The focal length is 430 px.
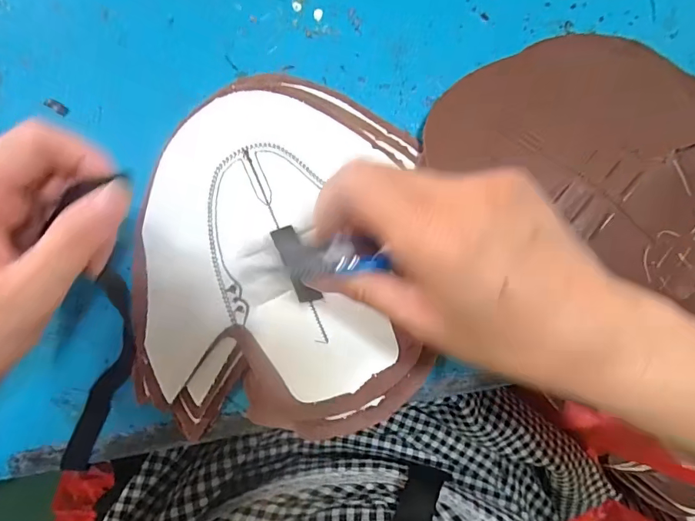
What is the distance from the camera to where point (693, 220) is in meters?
0.247

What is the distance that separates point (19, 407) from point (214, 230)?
0.142m

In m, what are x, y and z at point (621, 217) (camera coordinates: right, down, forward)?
(0.149, -0.023, 0.235)

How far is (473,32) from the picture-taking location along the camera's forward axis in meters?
0.273

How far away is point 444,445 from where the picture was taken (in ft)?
1.278

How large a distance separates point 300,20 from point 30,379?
0.257m

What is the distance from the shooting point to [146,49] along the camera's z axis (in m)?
0.255

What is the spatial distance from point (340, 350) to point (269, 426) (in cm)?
6.0

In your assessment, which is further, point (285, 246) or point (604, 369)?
point (285, 246)

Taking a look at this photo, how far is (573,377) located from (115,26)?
0.300 meters

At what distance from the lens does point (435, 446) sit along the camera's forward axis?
38.7 cm

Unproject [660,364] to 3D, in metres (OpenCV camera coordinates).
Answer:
(0.113, 0.038, 0.158)

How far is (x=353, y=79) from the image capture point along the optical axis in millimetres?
265

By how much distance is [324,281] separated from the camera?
7.35 inches

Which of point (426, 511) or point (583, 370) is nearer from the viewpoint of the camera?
point (583, 370)

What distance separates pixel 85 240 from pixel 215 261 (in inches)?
2.60

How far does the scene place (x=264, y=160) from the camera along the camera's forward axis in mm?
240

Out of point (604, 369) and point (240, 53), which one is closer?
point (604, 369)

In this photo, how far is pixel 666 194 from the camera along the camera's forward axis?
0.240m

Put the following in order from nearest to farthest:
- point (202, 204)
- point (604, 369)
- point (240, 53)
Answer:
point (604, 369) → point (202, 204) → point (240, 53)

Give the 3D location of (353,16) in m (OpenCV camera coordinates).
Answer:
(0.004, -0.150, 0.267)

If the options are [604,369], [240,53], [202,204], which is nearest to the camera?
[604,369]

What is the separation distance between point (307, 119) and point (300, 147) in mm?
16
